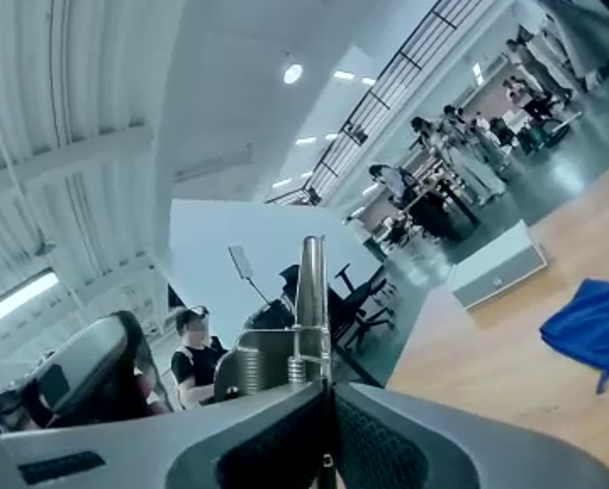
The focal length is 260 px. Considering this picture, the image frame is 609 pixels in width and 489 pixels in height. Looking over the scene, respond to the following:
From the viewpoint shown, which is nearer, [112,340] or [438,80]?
[112,340]

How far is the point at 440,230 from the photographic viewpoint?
2.83m

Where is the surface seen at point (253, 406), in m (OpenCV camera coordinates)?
(-0.019, 0.055, 0.078)

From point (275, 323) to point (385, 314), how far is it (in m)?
1.31

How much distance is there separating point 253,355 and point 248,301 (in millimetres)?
3144

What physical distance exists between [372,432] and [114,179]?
2.65 metres

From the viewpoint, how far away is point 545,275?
40.8 cm

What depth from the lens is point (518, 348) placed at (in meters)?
0.33

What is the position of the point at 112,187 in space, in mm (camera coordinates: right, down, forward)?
(-1722, -522, 2057)

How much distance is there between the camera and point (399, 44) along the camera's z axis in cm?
423.6

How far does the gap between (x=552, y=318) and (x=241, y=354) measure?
0.46 metres

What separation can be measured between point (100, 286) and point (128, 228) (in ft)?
2.86

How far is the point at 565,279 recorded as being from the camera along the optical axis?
345 millimetres

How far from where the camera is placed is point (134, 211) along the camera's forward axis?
2496 mm

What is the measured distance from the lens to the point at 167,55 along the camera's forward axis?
1309mm

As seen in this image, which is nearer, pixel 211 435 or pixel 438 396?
pixel 211 435

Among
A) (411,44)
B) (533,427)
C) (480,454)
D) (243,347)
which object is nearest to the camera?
(480,454)

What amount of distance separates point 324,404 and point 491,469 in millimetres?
67

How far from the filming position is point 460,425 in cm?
5.8

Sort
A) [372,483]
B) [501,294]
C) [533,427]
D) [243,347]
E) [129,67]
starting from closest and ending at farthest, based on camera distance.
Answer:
[372,483] < [243,347] < [533,427] < [501,294] < [129,67]

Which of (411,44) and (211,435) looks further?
(411,44)

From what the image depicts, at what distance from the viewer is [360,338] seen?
2693mm

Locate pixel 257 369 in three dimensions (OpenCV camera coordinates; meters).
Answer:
(-0.025, 0.062, 0.120)
